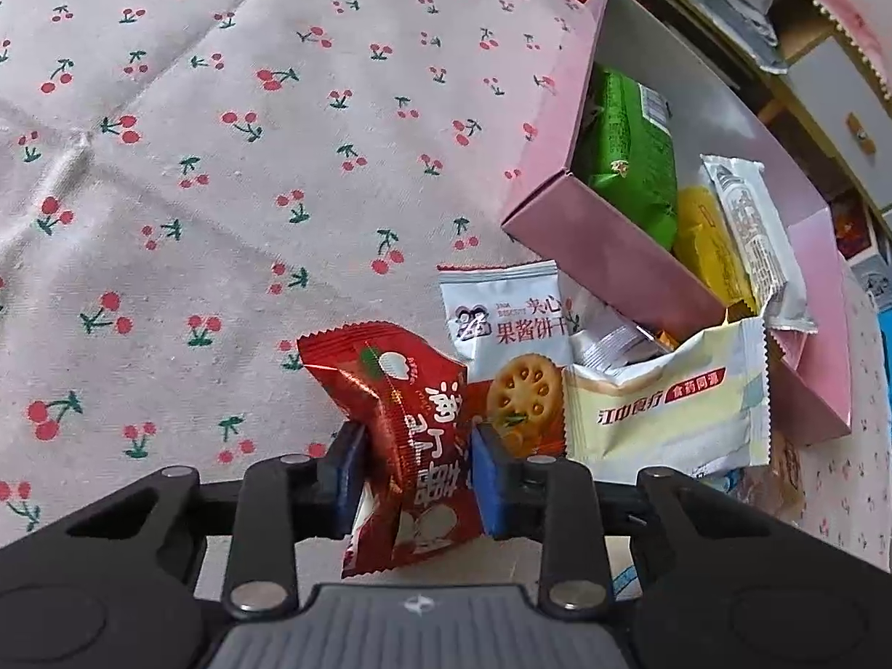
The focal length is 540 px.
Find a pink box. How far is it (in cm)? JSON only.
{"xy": [595, 246], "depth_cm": 20.4}
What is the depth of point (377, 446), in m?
0.134
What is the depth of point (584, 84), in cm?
20.8
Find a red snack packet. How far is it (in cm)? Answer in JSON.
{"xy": [414, 443], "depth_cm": 13.3}
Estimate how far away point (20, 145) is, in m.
0.148
